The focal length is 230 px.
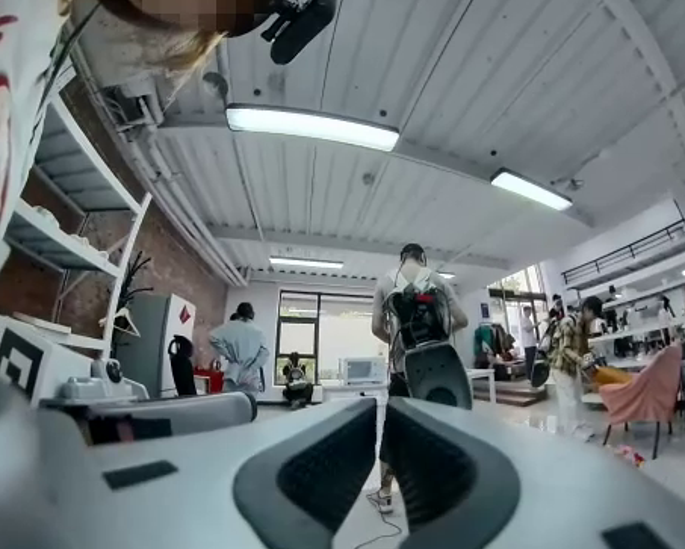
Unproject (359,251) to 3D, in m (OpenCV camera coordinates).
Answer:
(0.270, -0.376, 3.752)

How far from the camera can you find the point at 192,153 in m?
2.147

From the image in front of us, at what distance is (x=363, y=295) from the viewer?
17.489 feet

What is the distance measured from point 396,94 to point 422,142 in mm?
557

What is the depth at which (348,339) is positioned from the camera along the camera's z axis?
504.7 centimetres

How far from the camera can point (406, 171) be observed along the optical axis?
2310 mm

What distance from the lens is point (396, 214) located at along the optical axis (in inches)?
120.06

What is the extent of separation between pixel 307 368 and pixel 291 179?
396.1cm

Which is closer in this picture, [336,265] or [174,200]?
[174,200]

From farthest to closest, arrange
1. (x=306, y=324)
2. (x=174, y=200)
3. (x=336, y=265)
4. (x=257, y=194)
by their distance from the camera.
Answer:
(x=306, y=324)
(x=336, y=265)
(x=257, y=194)
(x=174, y=200)

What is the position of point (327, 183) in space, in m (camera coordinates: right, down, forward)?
(-0.191, -1.050, 2.584)

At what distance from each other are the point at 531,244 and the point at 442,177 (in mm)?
2645

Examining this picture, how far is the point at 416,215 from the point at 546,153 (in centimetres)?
179.8

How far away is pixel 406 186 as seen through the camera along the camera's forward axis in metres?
2.531

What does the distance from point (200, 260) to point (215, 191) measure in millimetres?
1471

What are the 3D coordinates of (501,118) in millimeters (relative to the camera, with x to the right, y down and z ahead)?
(1329, -1404, 1492)

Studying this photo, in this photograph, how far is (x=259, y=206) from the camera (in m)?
3.039

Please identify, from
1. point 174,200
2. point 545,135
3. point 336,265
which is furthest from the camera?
point 336,265

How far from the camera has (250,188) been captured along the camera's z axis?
2.667m

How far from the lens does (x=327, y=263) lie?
151.78 inches

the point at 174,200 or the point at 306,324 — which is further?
the point at 306,324

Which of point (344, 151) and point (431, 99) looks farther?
point (344, 151)

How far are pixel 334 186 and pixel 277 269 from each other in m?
2.984
